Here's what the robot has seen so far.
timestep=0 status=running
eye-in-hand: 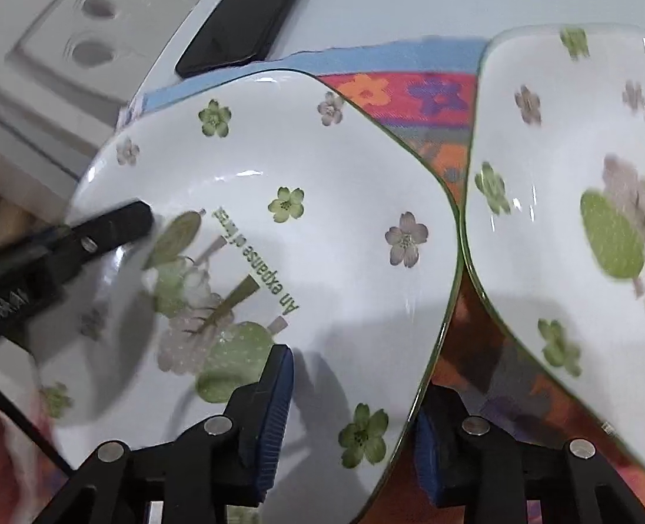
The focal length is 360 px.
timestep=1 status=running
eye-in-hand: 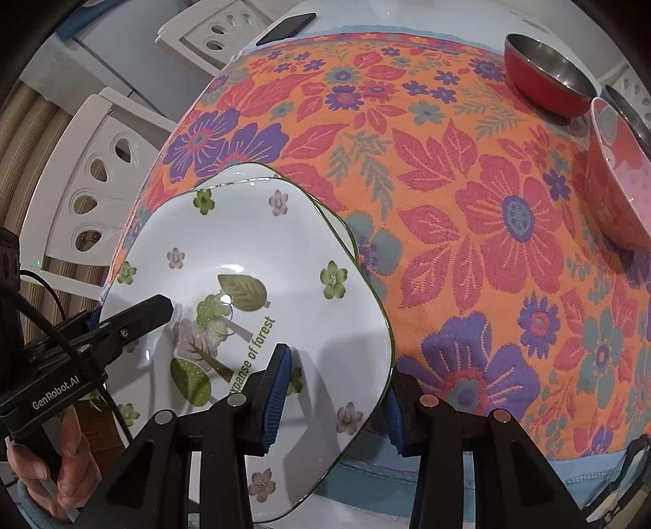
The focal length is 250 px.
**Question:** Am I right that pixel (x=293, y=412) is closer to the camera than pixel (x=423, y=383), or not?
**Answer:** Yes.

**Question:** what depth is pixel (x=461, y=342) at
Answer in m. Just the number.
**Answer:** 0.137

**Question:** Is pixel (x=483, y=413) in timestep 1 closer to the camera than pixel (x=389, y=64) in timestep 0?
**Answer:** Yes.

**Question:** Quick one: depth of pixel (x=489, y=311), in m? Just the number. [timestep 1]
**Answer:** 0.136

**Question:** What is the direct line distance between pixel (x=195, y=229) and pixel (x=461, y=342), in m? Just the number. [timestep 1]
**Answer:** 0.183

